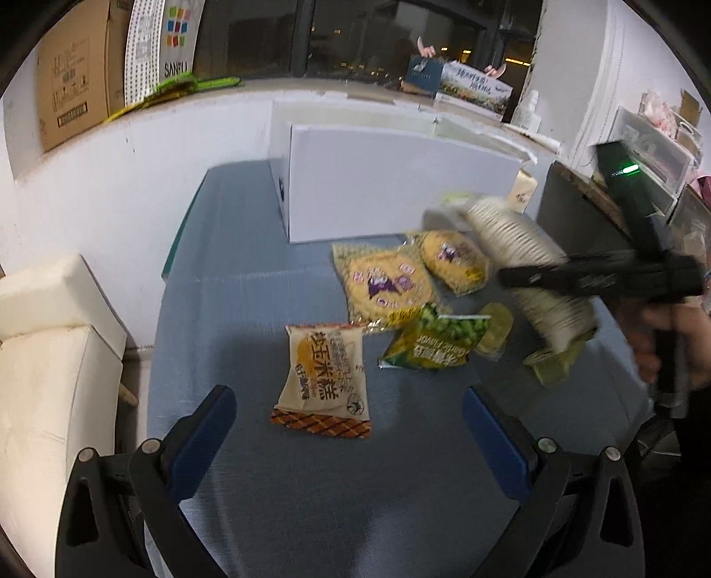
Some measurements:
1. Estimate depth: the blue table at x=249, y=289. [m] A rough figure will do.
Roughly 0.22 m.
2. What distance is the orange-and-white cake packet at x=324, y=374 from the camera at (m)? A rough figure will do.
Roughly 0.16 m.
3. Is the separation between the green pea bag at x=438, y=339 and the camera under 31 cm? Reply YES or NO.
YES.
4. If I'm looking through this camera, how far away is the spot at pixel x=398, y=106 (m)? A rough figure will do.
Roughly 0.39 m.
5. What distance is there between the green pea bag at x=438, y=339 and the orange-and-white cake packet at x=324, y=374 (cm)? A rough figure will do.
Roughly 8 cm.
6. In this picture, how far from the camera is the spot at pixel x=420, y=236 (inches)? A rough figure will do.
Roughly 11 in.
